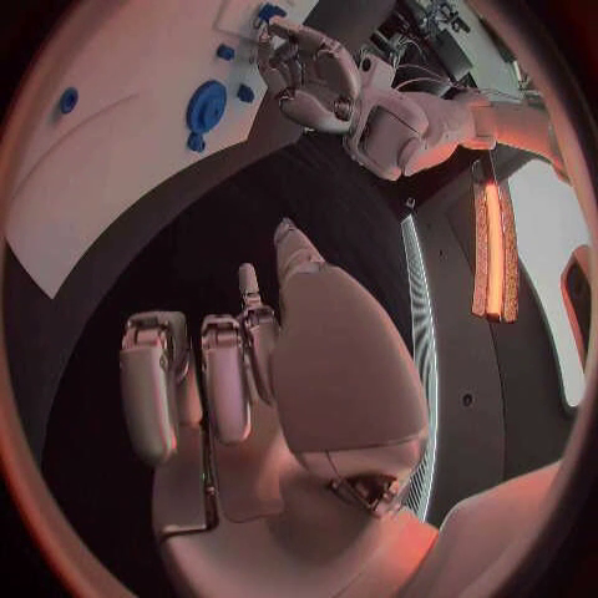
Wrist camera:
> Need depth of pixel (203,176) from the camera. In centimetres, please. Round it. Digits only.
28
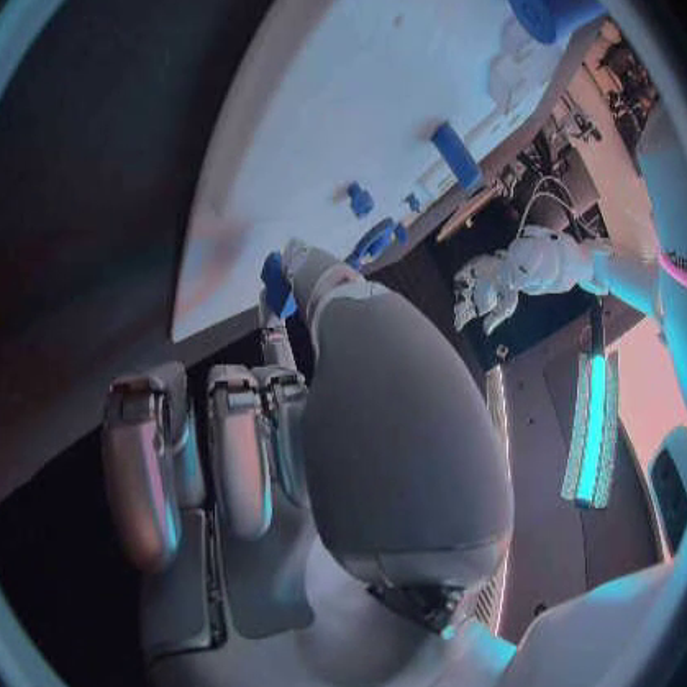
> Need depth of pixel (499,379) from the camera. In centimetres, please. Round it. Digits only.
226
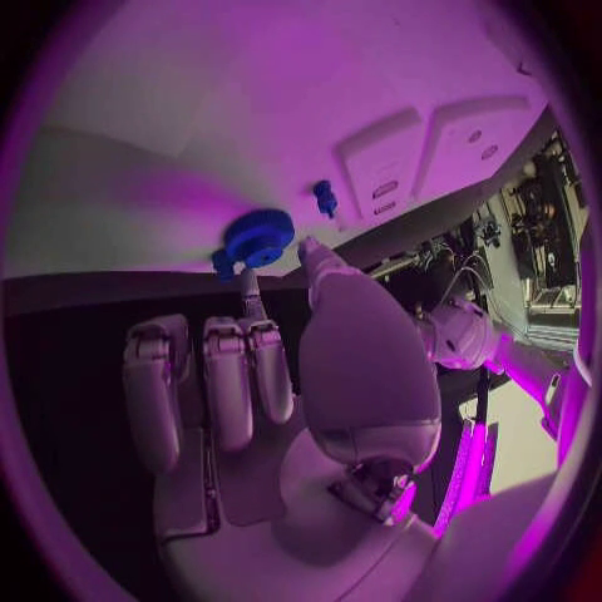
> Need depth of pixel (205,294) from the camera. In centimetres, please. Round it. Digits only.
27
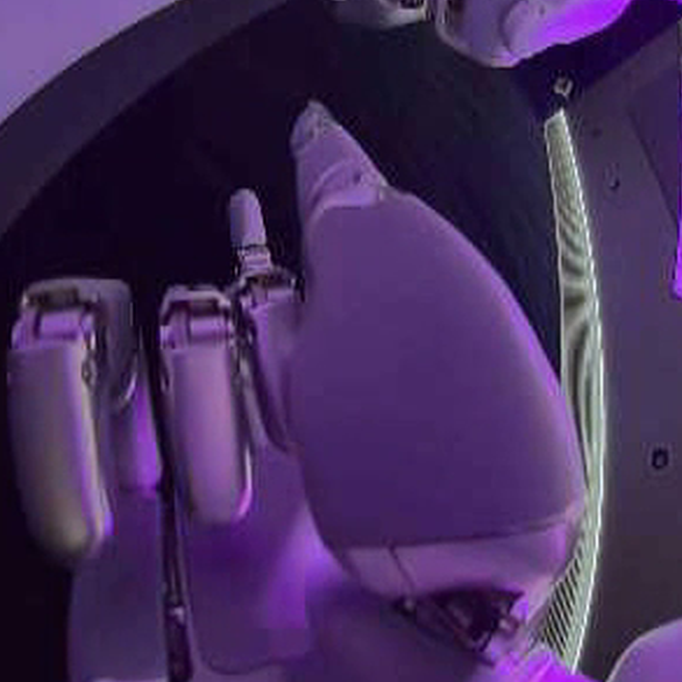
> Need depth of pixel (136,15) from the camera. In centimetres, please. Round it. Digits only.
15
